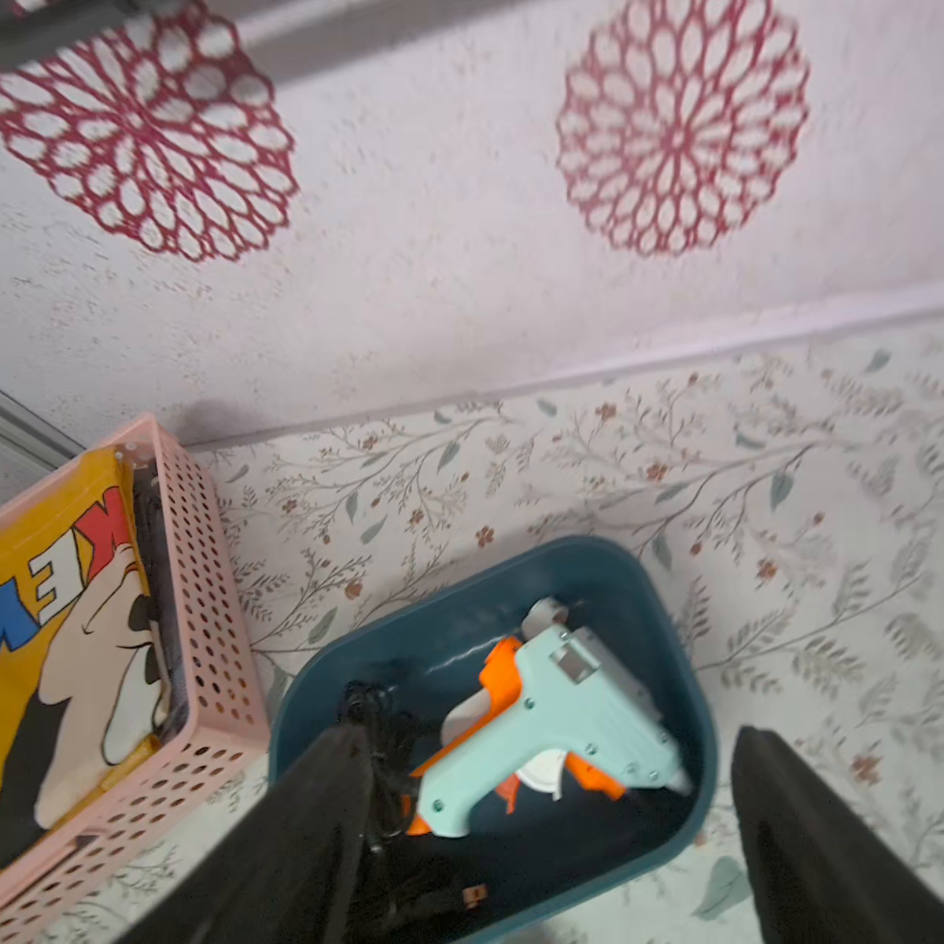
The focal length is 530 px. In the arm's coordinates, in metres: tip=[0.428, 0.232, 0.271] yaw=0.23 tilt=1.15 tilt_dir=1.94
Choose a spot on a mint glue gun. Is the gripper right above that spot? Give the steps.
Mint glue gun: pixel (567, 699)
Where the gripper would land: (675, 852)
Error right in the picture ≈ -0.049 m
Error up in the picture ≈ 0.065 m
Picture right, in the arm's axes = (cos(yaw), sin(yaw)) = (cos(0.23), sin(0.23)) = (0.974, 0.228)
Picture up, in the arm's axes = (-sin(yaw), cos(yaw)) = (-0.228, 0.974)
Move = error right * picture right + error up * picture up = -0.049 * (0.974, 0.228) + 0.065 * (-0.228, 0.974) = (-0.063, 0.052) m
Goal = tip + move = (0.428, 0.232) + (-0.063, 0.052) = (0.365, 0.284) m
Distance to move = sqrt((-0.063)^2 + 0.052^2) = 0.082 m
Lined up (within 0.02 m)? 0.082 >= 0.02, so no
